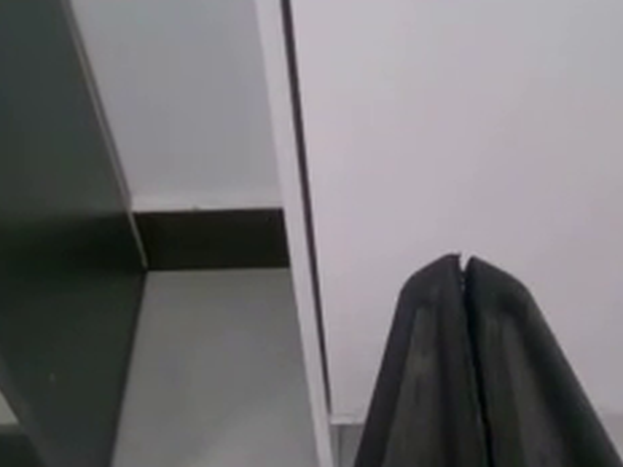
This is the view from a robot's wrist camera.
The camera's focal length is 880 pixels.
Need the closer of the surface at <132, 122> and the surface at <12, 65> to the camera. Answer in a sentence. The surface at <12, 65> is closer to the camera.
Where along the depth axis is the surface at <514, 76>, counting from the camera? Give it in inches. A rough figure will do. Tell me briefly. Depth: 15 inches.
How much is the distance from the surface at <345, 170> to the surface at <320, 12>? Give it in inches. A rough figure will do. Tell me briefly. Roughly 3 inches in a straight line.
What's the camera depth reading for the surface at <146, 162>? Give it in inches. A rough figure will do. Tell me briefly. About 30 inches from the camera.
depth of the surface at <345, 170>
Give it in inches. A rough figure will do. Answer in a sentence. I'd say 16 inches.
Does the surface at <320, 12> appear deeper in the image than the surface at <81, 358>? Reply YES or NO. NO.
